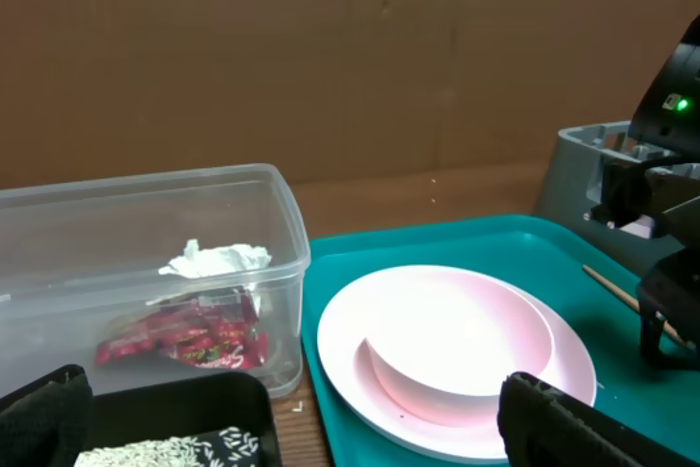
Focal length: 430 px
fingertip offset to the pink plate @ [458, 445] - 3.7 inches right, then 5.7 inches down, then 3.9 inches forward
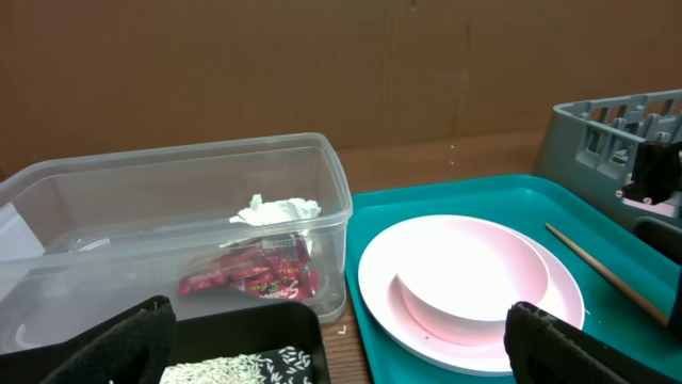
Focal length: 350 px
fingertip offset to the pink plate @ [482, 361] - 4.0 inches right, then 5.7 inches down, then 3.9 inches forward
